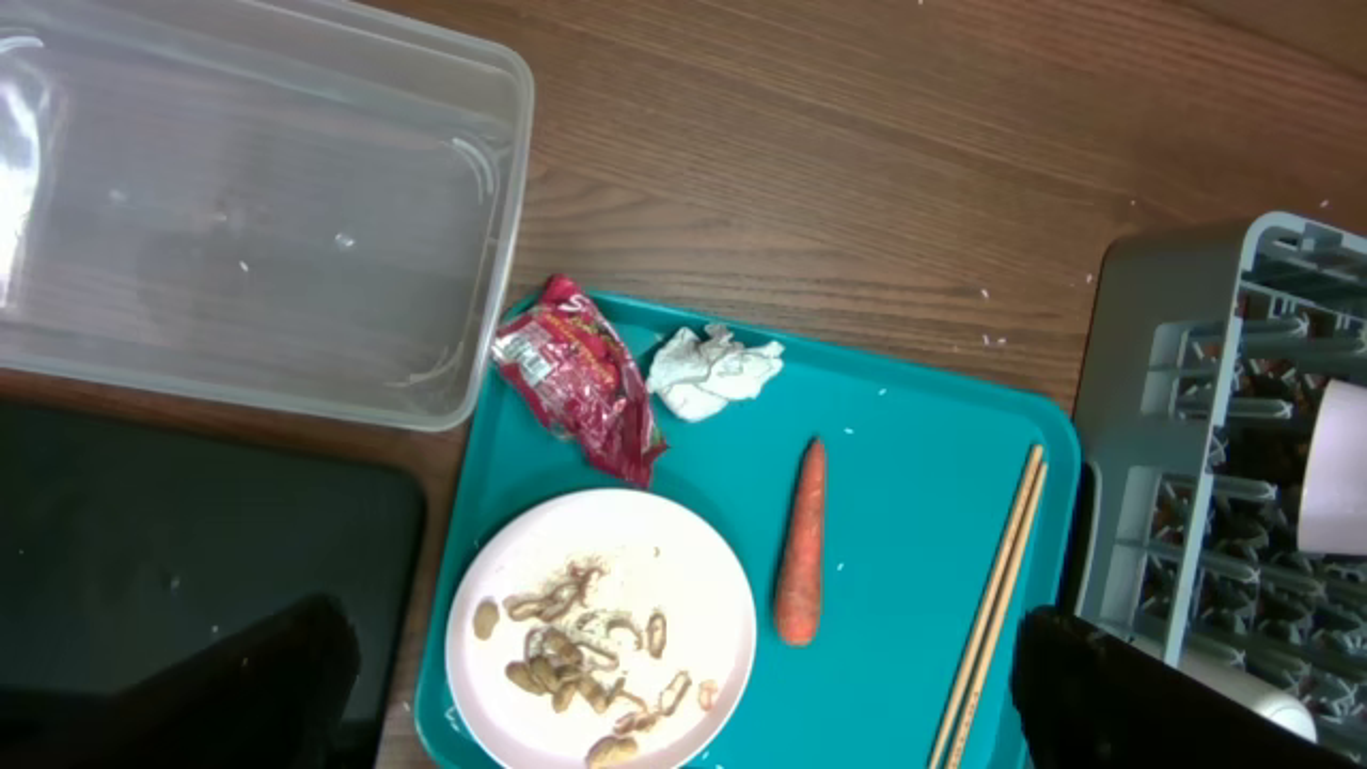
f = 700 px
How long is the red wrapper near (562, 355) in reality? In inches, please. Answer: 5 in
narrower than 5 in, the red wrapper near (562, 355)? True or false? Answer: True
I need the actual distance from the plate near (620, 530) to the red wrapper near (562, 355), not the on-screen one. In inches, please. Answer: 4 in
